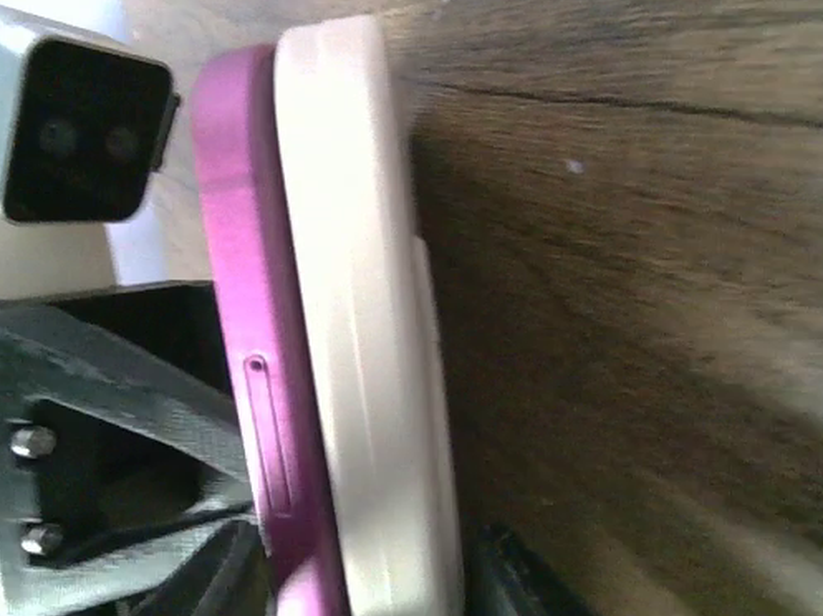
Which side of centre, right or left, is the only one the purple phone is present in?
left
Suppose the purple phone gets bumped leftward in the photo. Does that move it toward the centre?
no
